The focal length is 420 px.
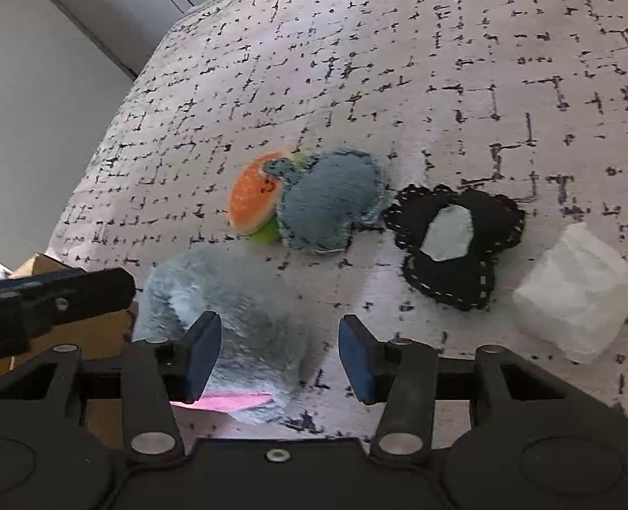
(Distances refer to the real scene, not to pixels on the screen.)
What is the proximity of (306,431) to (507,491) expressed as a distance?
15.8 centimetres

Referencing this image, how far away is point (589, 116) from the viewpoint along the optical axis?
180 mm

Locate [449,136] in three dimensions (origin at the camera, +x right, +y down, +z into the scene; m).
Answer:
(0.078, -0.065, 0.223)

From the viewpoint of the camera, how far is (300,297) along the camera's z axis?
230 mm

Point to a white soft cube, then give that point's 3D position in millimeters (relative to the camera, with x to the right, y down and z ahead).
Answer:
(574, 295), at (93, 16, 130)

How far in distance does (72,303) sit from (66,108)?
1.538m

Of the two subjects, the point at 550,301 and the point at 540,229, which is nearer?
the point at 550,301

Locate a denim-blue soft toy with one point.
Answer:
(328, 207)

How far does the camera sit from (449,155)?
0.218 metres

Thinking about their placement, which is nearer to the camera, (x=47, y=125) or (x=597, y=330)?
(x=597, y=330)

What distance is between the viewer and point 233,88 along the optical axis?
0.396 metres

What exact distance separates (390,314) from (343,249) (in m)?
0.048

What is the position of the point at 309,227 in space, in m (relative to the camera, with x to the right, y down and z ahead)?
(-0.003, -0.015, 0.226)

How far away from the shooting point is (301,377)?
206mm

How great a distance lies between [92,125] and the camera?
1.408 meters

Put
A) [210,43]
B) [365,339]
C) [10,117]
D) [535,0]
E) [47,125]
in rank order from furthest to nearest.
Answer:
[47,125] > [10,117] > [210,43] > [535,0] > [365,339]

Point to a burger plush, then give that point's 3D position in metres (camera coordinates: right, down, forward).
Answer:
(252, 199), at (-0.036, -0.033, 0.248)

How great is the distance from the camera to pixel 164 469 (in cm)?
5.1

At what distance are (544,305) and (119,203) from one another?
1.310 ft

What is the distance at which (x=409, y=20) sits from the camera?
0.972 ft
